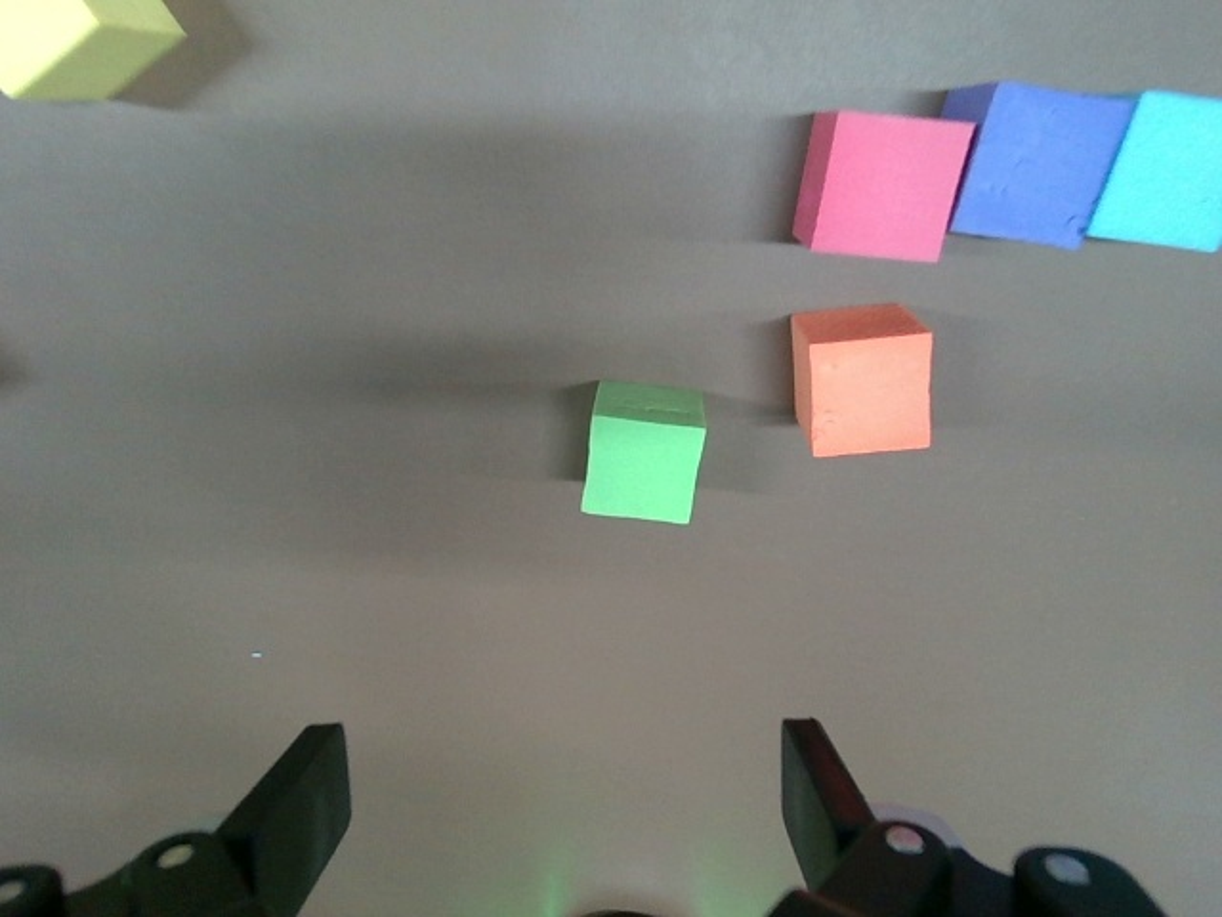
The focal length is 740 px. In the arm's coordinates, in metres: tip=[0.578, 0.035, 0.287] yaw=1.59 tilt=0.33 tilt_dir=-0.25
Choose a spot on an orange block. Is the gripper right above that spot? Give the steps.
Orange block: at (863, 358)
Where the gripper would land: (635, 351)
Offset right in the picture ≈ 0.115 m
Offset up in the picture ≈ 0.014 m
Picture right, in the arm's axes = (cos(yaw), sin(yaw)) = (cos(1.59), sin(1.59)) = (-0.019, 1.000)
Picture up, in the arm's axes = (-sin(yaw), cos(yaw)) = (-1.000, -0.019)
Move = offset right * picture right + offset up * picture up = 0.115 * (-0.019, 1.000) + 0.014 * (-1.000, -0.019) = (-0.016, 0.115) m
Goal = tip + move = (0.578, 0.035) + (-0.016, 0.115) = (0.562, 0.150) m
Distance to move = sqrt((-0.016)^2 + 0.115^2) = 0.116 m
Lined up (within 0.02 m)? 0.116 >= 0.02, so no
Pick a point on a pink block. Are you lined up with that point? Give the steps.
Pink block: at (881, 176)
Where the gripper would land: (635, 351)
Offset right in the picture ≈ 0.112 m
Offset up in the picture ≈ 0.098 m
Picture right, in the arm's axes = (cos(yaw), sin(yaw)) = (cos(1.59), sin(1.59)) = (-0.019, 1.000)
Picture up, in the arm's axes = (-sin(yaw), cos(yaw)) = (-1.000, -0.019)
Move = offset right * picture right + offset up * picture up = 0.112 * (-0.019, 1.000) + 0.098 * (-1.000, -0.019) = (-0.100, 0.110) m
Goal = tip + move = (0.578, 0.035) + (-0.100, 0.110) = (0.478, 0.145) m
Distance to move = sqrt((-0.100)^2 + 0.110^2) = 0.149 m
Lined up (within 0.02 m)? 0.149 >= 0.02, so no
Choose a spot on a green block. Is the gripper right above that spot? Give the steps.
Green block: at (646, 428)
Where the gripper would land: (635, 351)
Offset right in the picture ≈ 0.009 m
Offset up in the picture ≈ -0.025 m
Picture right, in the arm's axes = (cos(yaw), sin(yaw)) = (cos(1.59), sin(1.59)) = (-0.019, 1.000)
Picture up, in the arm's axes = (-sin(yaw), cos(yaw)) = (-1.000, -0.019)
Move = offset right * picture right + offset up * picture up = 0.009 * (-0.019, 1.000) + (-0.025) * (-1.000, -0.019) = (0.025, 0.009) m
Goal = tip + move = (0.578, 0.035) + (0.025, 0.009) = (0.603, 0.044) m
Distance to move = sqrt(0.025^2 + 0.009^2) = 0.027 m
Lined up (within 0.02 m)? 0.027 >= 0.02, so no
